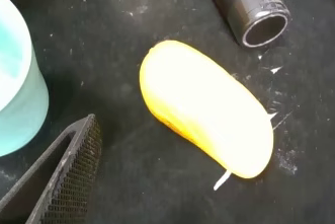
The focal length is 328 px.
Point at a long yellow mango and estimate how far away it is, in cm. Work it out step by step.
Location: (206, 108)
Endpoints: (144, 59), (272, 152)
Apparent size = sqrt((272 - 144)^2 + (152 - 59)^2) = 158 px
Real size ≈ 11.5 cm
Distance = focal length * real size / apparent size = 328 * 11.5 / 158 = 23.9 cm
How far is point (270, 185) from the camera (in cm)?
27.3
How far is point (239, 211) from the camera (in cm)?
26.0
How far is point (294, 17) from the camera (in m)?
0.324
